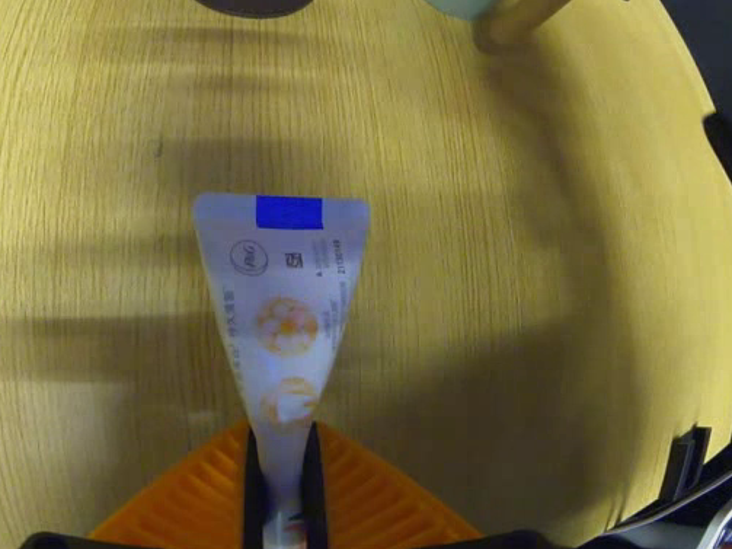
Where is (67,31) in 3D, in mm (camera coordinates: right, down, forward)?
(-174, -164, 196)

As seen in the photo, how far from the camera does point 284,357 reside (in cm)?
12.1

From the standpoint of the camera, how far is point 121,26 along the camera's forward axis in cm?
20.9

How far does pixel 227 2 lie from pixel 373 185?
0.537 feet

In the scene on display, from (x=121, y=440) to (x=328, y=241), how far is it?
154 millimetres

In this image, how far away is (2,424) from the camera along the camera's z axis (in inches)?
6.33

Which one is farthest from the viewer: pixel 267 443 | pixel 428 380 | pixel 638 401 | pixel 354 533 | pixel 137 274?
pixel 638 401

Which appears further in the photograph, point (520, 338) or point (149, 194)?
point (520, 338)

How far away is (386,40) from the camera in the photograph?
0.27 m

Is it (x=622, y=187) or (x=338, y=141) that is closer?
(x=338, y=141)

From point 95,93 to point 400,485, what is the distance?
0.809 feet

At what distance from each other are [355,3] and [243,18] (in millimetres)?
84

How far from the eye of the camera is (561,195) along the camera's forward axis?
0.30 m

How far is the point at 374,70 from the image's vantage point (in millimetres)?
263

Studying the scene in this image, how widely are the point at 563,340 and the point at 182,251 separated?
9.64 inches

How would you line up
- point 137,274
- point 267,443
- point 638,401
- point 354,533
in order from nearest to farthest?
point 354,533 → point 267,443 → point 137,274 → point 638,401

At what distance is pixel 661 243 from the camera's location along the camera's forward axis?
0.35m

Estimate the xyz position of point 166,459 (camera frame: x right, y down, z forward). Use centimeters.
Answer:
(-8.9, 10.3, 18.9)

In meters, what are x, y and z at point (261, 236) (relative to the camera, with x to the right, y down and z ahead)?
(-0.029, -0.012, 0.125)

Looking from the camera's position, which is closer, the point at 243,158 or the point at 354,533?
the point at 354,533

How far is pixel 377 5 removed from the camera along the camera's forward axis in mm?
275

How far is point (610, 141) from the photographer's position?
1.114 ft

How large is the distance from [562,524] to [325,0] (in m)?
0.46
